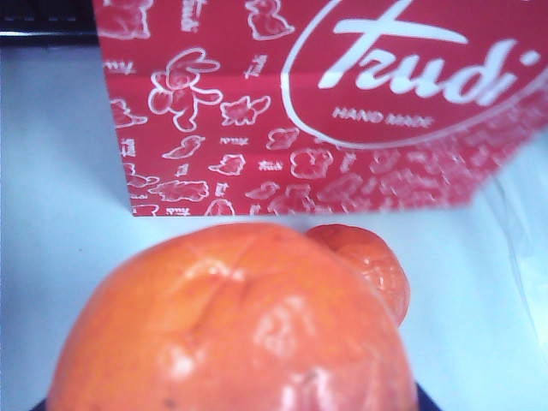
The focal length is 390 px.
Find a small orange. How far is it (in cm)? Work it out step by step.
Position in the image: (368, 261)
Edges: (331, 224), (410, 301)
Size in the image = √((410 - 331)² + (301 - 224)²) = 110 px
True size ≈ 6.3 cm
Distance from the camera = focal length · true size / size in the image = 390 · 6.3 / 110 = 22.3 cm
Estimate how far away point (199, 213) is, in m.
0.249
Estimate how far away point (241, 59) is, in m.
0.141
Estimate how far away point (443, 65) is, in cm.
15.6
